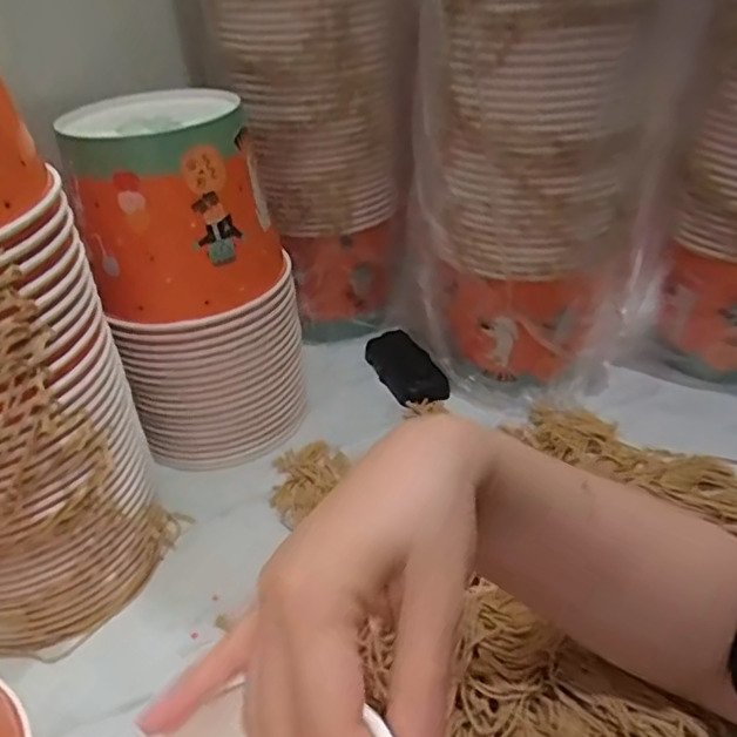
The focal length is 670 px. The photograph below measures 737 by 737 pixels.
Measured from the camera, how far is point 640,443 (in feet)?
1.945

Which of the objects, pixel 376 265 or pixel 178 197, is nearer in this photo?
pixel 178 197

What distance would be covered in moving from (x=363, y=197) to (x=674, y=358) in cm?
32.7

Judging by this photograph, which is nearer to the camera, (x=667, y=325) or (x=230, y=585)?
(x=230, y=585)

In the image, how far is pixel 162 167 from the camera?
44.3cm

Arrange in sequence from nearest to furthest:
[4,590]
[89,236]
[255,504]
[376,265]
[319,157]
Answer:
[4,590], [89,236], [255,504], [319,157], [376,265]

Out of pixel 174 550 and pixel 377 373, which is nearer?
pixel 174 550

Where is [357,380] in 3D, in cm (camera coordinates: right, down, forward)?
(-1.1, 1.2, 67.5)

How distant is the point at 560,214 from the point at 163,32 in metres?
0.410

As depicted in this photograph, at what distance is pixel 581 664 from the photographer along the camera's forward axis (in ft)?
1.225

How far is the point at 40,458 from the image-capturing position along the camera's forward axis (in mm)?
381

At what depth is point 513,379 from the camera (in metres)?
0.615

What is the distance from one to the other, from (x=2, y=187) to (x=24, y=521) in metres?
0.190

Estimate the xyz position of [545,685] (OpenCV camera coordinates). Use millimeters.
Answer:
(96, 173, 365)

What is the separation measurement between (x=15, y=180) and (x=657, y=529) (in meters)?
0.362

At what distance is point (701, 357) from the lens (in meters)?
0.613

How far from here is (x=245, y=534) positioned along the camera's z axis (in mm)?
507

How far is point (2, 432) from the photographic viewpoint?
0.358m

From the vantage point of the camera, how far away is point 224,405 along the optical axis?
545 mm

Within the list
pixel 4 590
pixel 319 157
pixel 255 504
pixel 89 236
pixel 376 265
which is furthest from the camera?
pixel 376 265

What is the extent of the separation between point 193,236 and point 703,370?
0.470 m

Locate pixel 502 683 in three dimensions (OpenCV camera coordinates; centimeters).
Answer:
(7.3, 17.1, 36.3)
